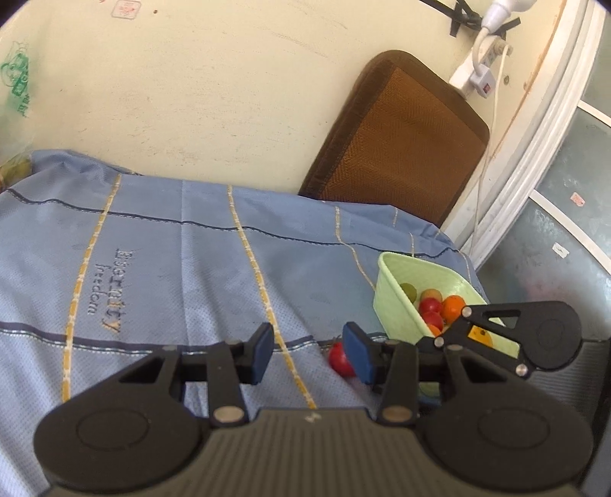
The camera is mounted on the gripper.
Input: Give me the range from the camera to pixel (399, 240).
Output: Around 47.1 cm
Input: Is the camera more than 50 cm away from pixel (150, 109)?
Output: No
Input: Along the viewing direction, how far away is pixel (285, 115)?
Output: Around 34.8 cm
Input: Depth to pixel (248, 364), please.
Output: Around 9.4 cm
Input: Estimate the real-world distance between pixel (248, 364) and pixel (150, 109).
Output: Around 33.4 cm
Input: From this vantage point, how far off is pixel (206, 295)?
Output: Around 21.0 cm
